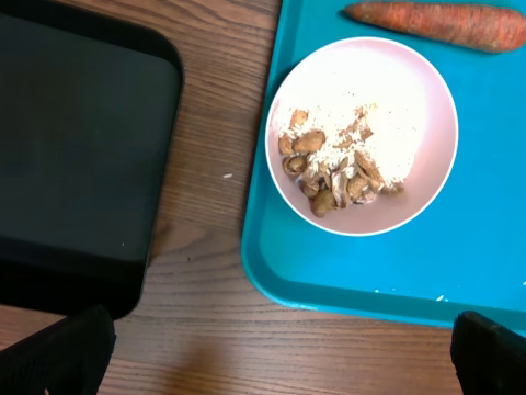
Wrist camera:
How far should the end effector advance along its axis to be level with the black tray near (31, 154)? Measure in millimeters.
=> 161 millimeters
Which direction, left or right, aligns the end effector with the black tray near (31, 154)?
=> left
